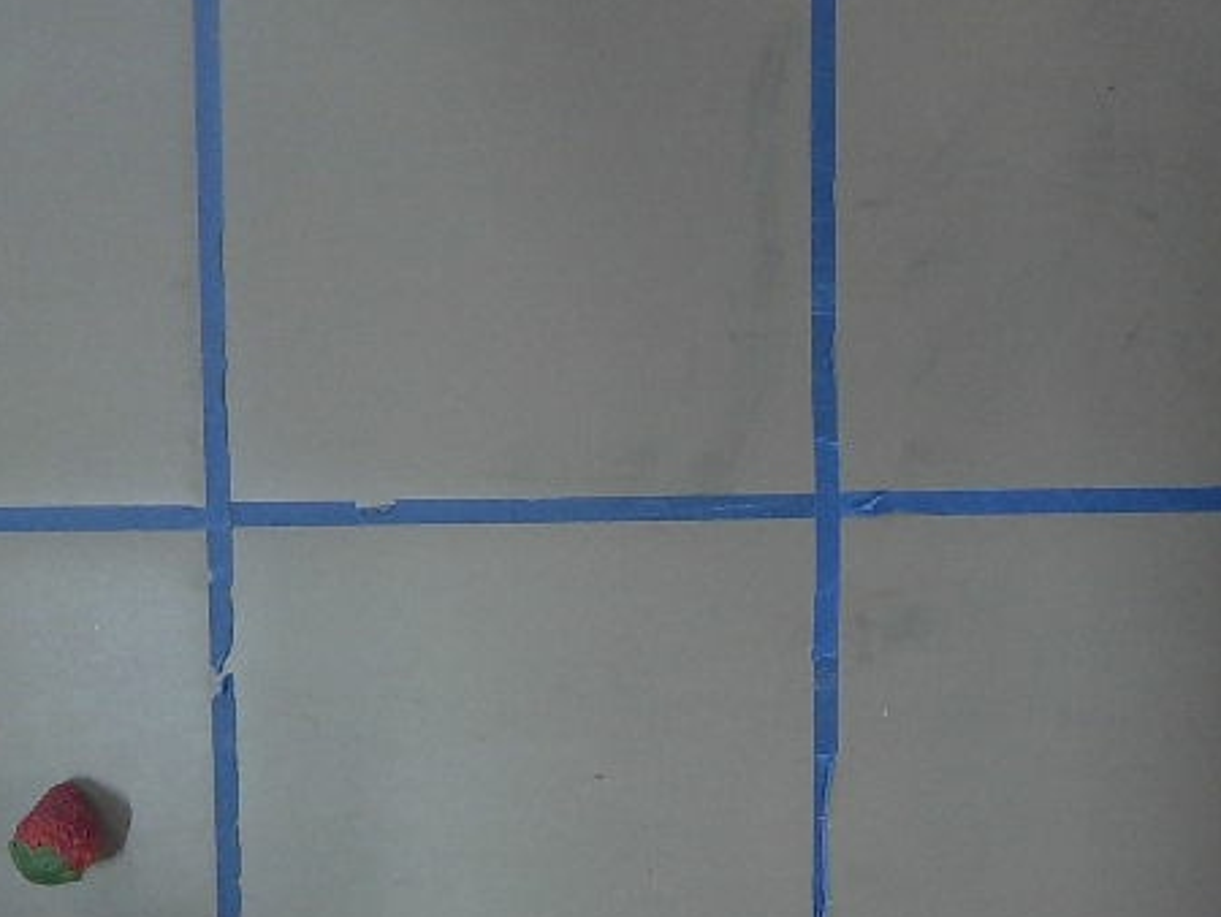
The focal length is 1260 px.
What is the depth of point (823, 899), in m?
0.519
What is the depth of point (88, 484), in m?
0.501
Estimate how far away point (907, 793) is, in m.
0.517
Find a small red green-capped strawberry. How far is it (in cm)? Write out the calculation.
Location: (61, 836)
Endpoints: (34, 812), (86, 870)
Span in the image = √((86 - 34)² + (870 - 812)²) = 78 px
True span ≈ 3.0 cm
Depth = focal length · true span / span in the image = 1260 · 3.0 / 78 = 48.5 cm
